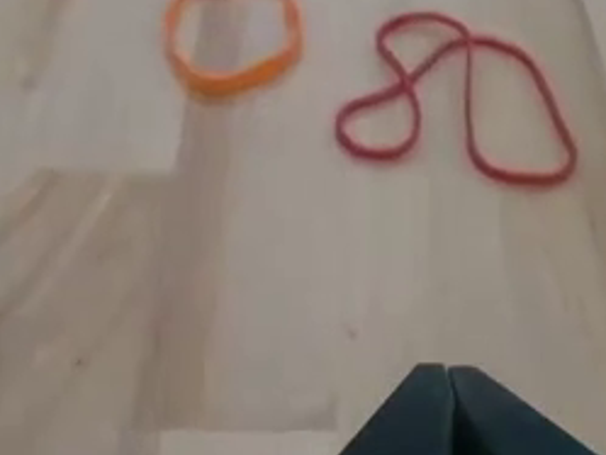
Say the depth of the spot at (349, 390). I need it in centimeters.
18.6 centimetres
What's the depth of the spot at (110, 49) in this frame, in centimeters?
26.5 centimetres
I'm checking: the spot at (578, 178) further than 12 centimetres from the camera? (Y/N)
Y
